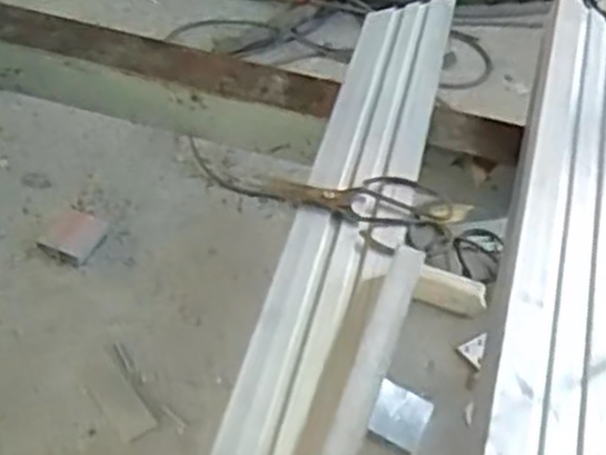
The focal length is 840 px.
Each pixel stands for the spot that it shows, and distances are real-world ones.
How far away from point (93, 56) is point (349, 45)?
994 mm

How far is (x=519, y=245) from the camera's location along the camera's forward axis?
80.0 centimetres

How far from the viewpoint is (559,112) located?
95.6cm

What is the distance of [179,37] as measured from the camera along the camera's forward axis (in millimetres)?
1876

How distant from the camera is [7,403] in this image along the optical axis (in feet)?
3.774

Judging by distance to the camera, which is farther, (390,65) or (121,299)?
(121,299)

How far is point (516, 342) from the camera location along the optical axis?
718mm

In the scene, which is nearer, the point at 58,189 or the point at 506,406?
the point at 506,406

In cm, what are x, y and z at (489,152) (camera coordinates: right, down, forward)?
(21.9, -8.8, 101.6)

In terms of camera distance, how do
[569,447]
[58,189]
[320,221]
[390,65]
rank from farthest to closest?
[58,189] > [390,65] > [320,221] > [569,447]

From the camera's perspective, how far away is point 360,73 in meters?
0.951

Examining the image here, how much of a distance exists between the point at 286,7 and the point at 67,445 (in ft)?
3.902

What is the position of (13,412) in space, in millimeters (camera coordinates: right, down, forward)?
(-398, 255, 1141)

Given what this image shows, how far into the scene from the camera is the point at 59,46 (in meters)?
1.024

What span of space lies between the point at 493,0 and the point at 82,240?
125.1cm

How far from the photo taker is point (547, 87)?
100.8 cm

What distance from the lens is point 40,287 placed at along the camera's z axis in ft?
4.259

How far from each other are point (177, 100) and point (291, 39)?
0.910 m

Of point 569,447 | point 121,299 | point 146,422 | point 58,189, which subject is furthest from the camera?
point 58,189

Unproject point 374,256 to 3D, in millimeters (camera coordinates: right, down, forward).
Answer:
(62, 25, 750)

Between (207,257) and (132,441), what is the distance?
36.9 centimetres

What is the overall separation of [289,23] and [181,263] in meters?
0.754
